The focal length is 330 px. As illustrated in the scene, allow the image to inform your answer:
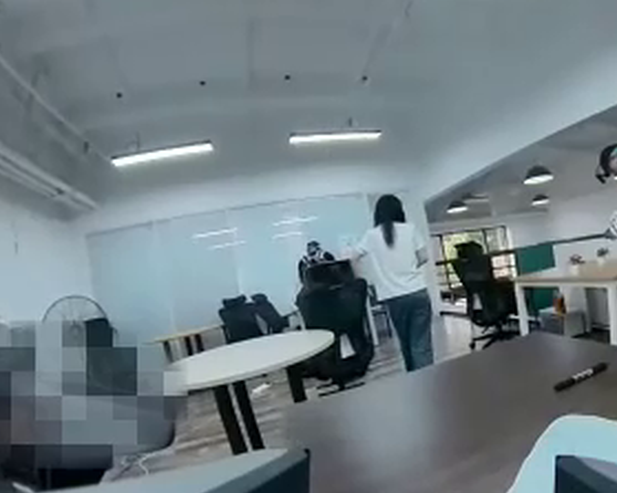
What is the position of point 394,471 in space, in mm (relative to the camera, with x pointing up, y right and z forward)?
(-321, 104, 401)

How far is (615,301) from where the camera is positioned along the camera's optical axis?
4.546ft

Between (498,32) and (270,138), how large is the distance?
3.557 metres

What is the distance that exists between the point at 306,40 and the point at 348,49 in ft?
1.709

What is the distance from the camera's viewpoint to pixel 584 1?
1.964 metres

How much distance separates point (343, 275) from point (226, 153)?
3.785 m

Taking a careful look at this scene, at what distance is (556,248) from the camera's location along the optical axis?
8.670 feet

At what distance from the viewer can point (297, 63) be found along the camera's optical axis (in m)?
3.989

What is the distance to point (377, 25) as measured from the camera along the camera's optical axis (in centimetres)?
336.8

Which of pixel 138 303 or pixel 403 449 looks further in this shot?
pixel 138 303

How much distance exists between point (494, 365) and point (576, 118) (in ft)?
9.723

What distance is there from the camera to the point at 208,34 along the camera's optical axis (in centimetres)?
337.5

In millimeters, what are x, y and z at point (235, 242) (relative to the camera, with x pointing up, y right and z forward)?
(72, -1071, 5136)

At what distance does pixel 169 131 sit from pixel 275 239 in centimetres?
221.4

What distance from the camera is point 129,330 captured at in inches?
188.27

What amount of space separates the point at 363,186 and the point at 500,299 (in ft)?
10.663

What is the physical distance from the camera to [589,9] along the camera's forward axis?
6.380 feet

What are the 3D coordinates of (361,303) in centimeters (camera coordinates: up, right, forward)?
(-39.5, 35.4, 228.0)

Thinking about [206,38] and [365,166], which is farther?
[365,166]

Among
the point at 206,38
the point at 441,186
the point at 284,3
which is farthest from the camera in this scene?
the point at 441,186

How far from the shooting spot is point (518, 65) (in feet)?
9.560

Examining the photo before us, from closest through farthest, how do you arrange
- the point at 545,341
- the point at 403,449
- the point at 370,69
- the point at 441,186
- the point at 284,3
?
the point at 403,449 → the point at 545,341 → the point at 284,3 → the point at 370,69 → the point at 441,186
